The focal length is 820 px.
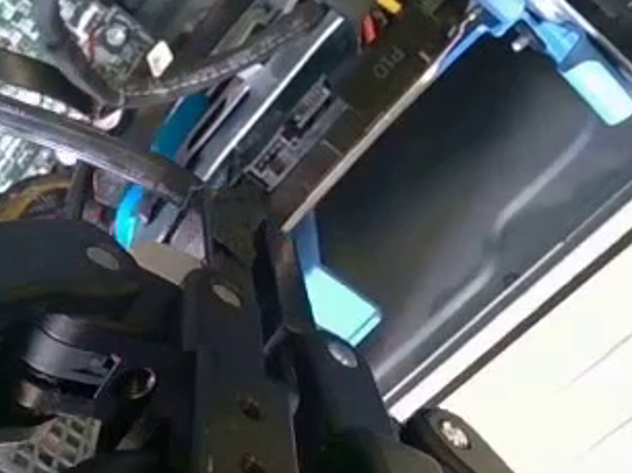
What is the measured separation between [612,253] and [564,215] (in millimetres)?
20

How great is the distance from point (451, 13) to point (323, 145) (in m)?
0.038

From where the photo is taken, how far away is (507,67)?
275 mm

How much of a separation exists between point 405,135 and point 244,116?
4.62 inches

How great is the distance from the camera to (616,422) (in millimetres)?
416

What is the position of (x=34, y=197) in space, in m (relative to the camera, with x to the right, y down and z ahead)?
(-0.093, -0.013, 0.260)

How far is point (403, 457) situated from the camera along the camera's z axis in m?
0.096

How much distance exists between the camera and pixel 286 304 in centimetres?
13.2

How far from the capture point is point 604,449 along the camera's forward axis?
0.423 m

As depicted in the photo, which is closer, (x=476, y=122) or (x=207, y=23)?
(x=207, y=23)

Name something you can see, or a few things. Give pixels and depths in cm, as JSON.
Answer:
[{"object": "drive cage", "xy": [230, 234], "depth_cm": 14.1}]

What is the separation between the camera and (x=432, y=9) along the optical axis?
0.173m

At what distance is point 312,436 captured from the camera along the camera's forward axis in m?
0.110

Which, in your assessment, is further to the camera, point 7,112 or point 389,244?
point 389,244

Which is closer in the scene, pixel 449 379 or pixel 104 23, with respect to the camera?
pixel 449 379

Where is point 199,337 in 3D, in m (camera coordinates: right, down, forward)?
(-0.015, 0.013, 0.101)

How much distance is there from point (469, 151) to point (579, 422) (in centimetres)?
21.2

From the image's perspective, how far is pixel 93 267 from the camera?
0.103 m
